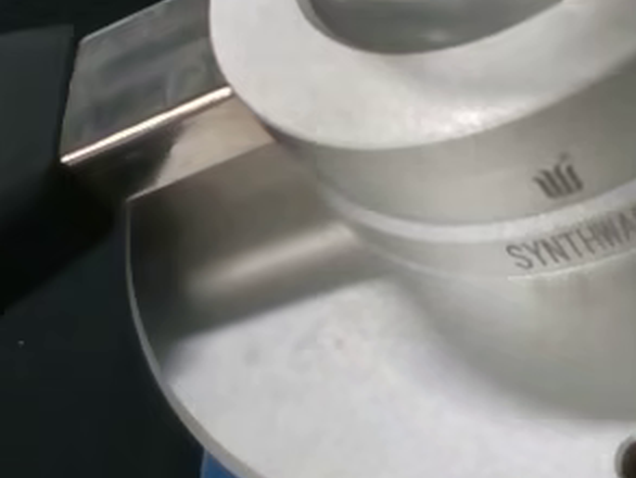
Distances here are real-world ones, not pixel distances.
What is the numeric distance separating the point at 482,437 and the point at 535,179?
0.097 ft

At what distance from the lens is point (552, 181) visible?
0.468 feet

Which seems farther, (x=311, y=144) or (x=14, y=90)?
(x=14, y=90)

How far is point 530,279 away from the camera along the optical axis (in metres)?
0.155

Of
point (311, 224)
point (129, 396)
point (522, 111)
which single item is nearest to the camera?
point (522, 111)

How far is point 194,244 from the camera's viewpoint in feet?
0.623

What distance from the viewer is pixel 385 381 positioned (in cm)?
16.0

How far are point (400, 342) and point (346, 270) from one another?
0.015m

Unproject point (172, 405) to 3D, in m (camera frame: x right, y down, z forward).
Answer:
(-0.019, 0.022, 0.177)

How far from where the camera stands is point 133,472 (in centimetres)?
29.8

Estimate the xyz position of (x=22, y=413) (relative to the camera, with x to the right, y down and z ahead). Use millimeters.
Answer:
(-72, 43, 328)

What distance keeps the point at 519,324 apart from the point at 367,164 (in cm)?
2.7

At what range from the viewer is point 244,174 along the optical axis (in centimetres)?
18.7

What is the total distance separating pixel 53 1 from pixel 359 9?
0.962 feet

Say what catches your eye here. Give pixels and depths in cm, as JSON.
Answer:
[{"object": "silver aluminium block", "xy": [556, 200], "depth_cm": 14.5}]

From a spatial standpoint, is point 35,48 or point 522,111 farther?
point 35,48

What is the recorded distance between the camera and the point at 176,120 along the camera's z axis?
173 millimetres

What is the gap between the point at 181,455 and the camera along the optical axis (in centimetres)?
29.4
